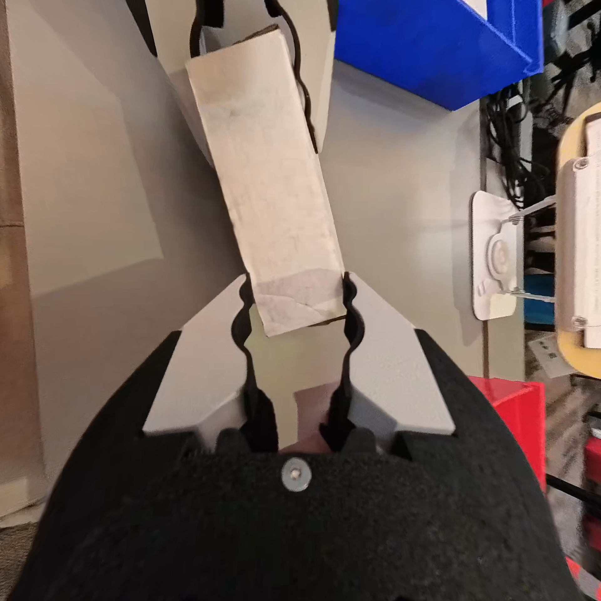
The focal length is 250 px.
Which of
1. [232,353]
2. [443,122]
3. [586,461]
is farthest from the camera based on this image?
[586,461]

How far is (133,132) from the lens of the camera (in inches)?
7.32

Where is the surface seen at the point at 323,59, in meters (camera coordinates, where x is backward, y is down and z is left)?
(-0.145, -0.139, -0.013)

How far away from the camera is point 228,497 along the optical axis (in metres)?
0.046

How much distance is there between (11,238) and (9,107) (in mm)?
93

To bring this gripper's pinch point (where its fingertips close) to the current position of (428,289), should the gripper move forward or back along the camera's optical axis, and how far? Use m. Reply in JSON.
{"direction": "forward", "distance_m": 0.220}

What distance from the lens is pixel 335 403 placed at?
0.283 metres

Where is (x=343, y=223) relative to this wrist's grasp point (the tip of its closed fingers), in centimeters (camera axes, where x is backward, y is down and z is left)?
(-13.6, -7.3, -5.0)

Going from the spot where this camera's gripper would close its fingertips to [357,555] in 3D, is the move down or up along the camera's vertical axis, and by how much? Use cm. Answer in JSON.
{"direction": "down", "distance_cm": 5.6}

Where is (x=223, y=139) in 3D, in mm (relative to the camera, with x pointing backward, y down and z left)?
(-133, -85, 41)

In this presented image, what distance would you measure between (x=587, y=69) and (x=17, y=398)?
4483 mm

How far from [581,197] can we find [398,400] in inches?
16.56

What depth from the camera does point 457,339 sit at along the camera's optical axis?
414 millimetres

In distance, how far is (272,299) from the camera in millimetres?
142

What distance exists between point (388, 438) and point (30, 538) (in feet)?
1.809

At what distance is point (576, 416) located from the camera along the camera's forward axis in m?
2.864

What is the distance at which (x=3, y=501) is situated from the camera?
20.8cm

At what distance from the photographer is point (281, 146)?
13.3 cm

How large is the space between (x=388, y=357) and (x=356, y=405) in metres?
0.020

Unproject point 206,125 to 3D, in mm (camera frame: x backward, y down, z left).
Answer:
(-133, -92, 49)

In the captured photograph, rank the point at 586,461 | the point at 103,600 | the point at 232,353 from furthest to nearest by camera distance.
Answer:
the point at 586,461 > the point at 232,353 > the point at 103,600

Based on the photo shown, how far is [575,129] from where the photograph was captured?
1.033 feet

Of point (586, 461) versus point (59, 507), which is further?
point (586, 461)

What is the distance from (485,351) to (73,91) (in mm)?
615

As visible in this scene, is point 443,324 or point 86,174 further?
point 443,324

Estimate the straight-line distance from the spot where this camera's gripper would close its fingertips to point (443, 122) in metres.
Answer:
0.412

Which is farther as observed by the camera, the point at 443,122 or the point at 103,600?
the point at 443,122
